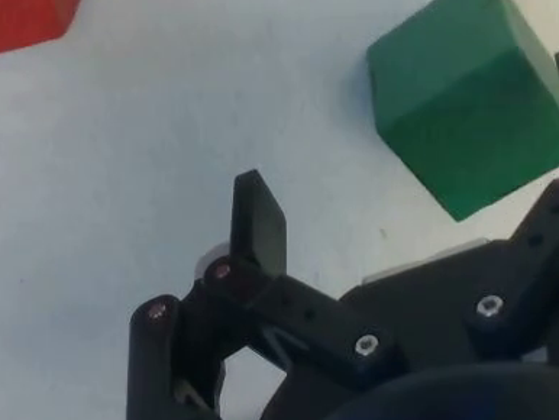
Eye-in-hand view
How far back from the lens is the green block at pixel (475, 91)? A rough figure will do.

I'd say 26 cm.

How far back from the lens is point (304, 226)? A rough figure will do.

I'd say 36 cm.

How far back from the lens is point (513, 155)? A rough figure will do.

I'd say 27 cm.

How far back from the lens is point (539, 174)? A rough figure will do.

I'd say 28 cm.

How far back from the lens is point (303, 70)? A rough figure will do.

I'd say 32 cm.

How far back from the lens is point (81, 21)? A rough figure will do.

I'd say 30 cm.

